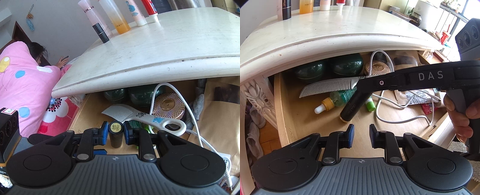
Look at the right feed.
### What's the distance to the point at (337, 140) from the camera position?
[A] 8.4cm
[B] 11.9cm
A

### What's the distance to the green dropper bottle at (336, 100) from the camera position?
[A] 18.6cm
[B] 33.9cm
A

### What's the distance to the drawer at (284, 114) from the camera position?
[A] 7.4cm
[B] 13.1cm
B

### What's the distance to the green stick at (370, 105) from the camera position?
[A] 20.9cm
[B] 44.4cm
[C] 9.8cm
A

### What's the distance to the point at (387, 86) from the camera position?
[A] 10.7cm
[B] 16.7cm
A

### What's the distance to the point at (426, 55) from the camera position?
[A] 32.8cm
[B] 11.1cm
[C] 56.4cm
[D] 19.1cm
A

